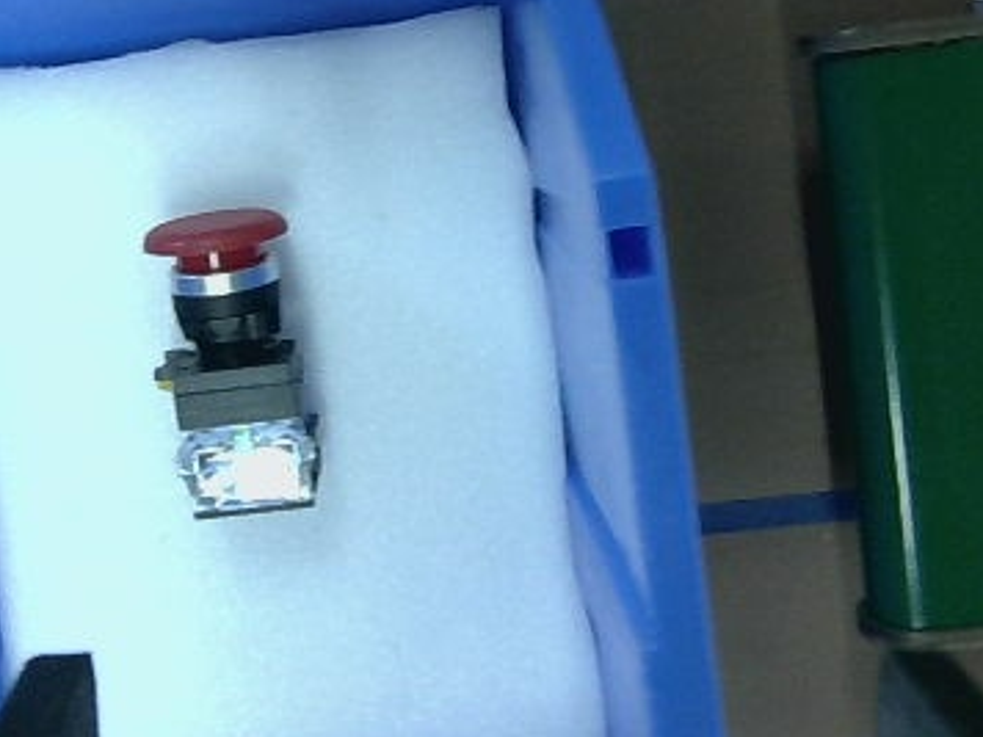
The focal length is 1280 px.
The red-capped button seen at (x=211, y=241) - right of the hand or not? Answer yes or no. No.
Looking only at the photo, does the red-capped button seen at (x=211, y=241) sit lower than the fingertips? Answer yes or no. No.
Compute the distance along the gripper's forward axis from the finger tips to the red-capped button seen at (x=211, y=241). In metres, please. 0.169
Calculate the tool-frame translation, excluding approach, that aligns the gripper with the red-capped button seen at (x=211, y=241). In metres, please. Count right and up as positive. -0.061, 0.033
